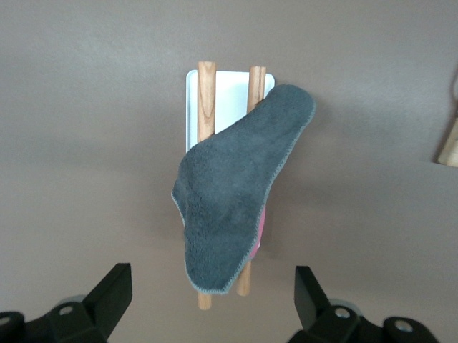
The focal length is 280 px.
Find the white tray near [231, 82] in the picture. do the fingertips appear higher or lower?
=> The fingertips are lower in the picture.
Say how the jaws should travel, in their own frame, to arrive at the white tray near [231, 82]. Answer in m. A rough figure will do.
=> Using the gripper's own axes, the move from the fingertips to the white tray near [231, 82] is 0.01 m to the right, 0.16 m up and 0.19 m forward.
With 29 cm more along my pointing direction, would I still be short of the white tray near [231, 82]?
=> No.
